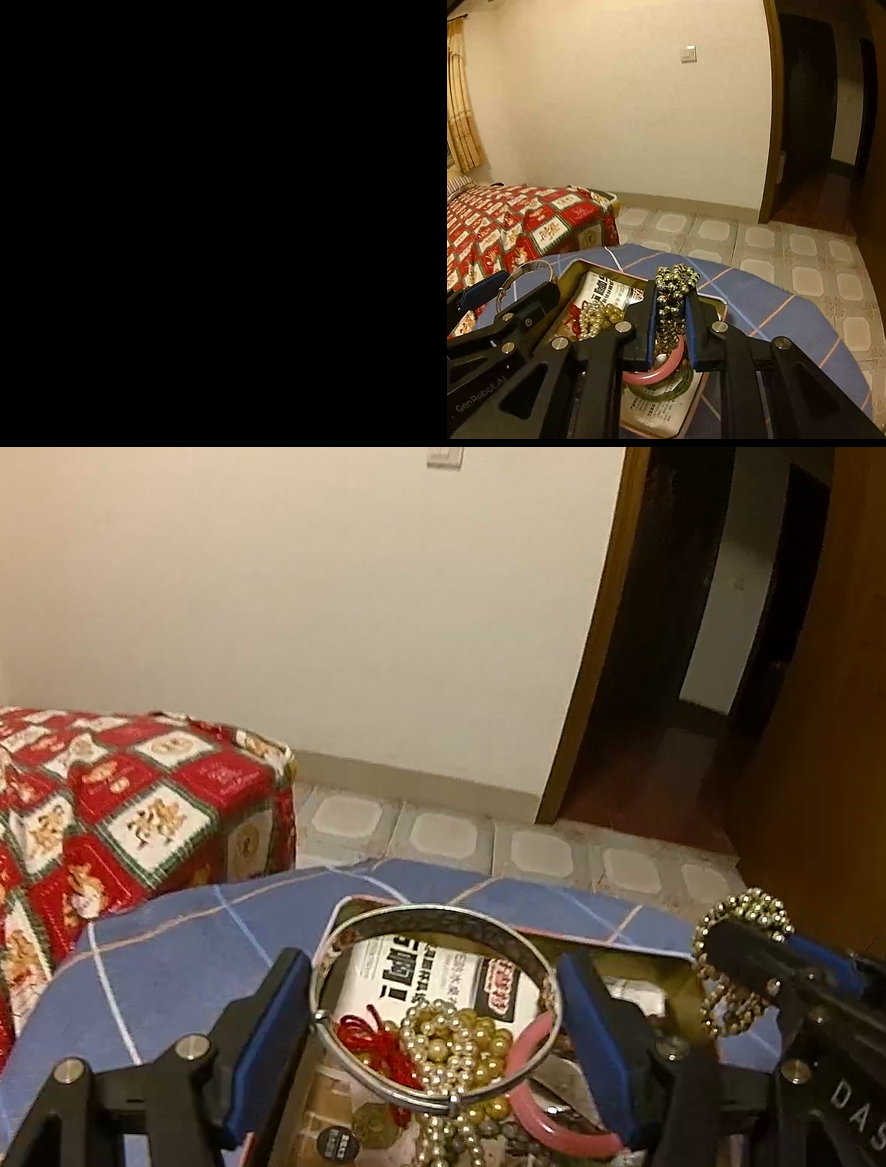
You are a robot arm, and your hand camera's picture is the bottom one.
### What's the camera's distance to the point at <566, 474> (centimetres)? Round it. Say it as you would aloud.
Eighty-eight centimetres.

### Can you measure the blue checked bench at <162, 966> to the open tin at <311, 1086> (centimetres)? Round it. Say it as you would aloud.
Eleven centimetres.

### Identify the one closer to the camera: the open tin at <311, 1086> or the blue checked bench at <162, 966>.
The open tin.

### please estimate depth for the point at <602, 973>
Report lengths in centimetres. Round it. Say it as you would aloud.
Twenty-three centimetres.

